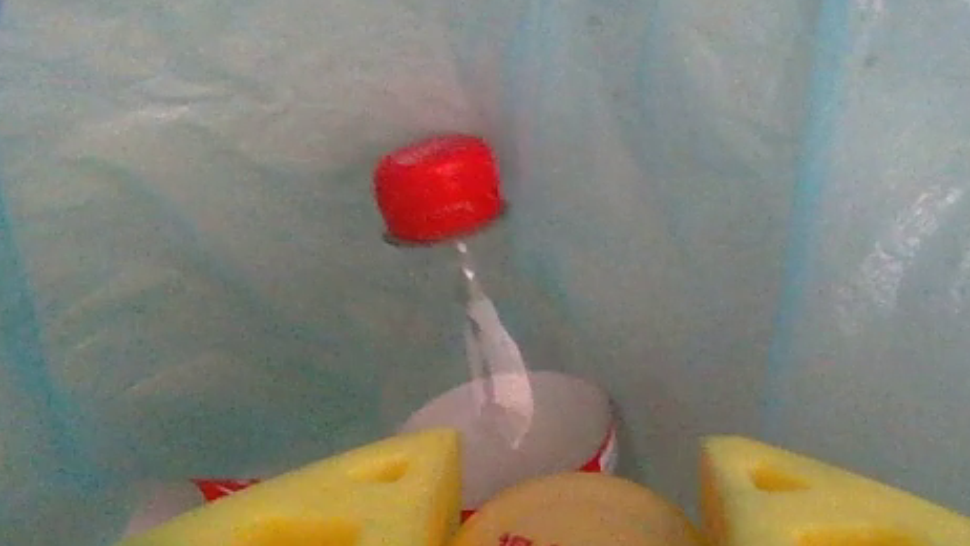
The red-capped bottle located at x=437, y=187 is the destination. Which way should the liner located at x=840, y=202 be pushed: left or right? left
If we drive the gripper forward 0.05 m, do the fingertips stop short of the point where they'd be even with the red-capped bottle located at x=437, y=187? Yes.
